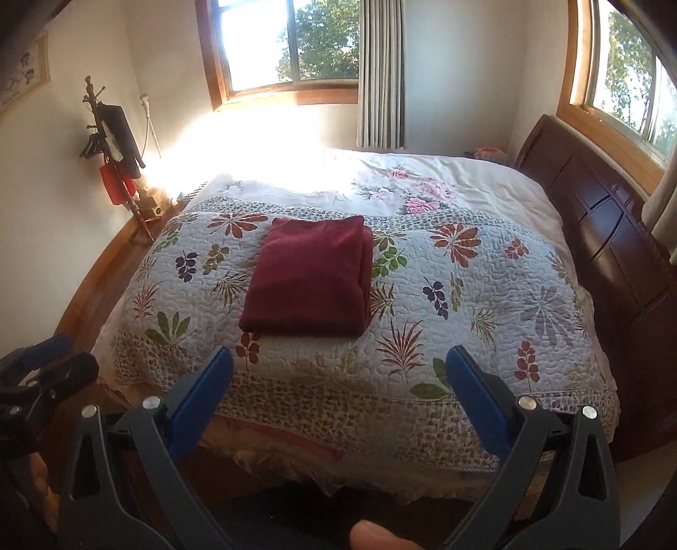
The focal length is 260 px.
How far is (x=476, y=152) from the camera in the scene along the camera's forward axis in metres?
1.704

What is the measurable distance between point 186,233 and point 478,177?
4.286 ft

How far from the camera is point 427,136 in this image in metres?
1.844

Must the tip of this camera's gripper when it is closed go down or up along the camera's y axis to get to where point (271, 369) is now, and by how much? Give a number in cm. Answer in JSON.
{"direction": "down", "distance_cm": 13.5}

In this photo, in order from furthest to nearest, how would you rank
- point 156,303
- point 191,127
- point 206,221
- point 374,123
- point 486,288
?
1. point 191,127
2. point 374,123
3. point 206,221
4. point 486,288
5. point 156,303

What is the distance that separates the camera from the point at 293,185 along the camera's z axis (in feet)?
4.163

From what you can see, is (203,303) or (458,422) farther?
(203,303)

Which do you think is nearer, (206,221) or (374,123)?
(206,221)

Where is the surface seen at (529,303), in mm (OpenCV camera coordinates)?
(464, 65, 510)

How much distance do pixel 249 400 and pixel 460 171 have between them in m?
1.368

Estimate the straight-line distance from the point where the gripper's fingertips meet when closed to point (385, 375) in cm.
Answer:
33.3

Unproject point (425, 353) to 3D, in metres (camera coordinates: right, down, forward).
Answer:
(0.156, 0.139, 0.443)

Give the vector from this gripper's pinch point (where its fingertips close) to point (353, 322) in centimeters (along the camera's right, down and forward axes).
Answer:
(2.0, 3.8, 29.9)

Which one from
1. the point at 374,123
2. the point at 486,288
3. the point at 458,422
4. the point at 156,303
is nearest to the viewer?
the point at 458,422

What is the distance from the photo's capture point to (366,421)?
1.425 feet

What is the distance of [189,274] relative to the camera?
56.9 centimetres

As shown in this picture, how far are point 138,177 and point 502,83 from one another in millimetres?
3203

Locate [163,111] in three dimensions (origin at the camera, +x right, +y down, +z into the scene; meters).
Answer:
(-1.873, -1.760, 1.837)

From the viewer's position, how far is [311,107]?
1832 millimetres

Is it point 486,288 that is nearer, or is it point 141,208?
point 486,288

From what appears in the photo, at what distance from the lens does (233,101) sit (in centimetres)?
183.9

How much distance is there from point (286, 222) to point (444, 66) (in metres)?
1.856

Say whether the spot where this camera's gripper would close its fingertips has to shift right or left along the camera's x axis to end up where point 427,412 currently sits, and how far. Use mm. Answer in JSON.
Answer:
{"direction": "right", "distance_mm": 160}

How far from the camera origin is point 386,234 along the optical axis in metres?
0.632

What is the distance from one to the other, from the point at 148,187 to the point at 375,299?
2.866 m

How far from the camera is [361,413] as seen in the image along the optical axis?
1.443ft

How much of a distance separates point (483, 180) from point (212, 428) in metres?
1.508
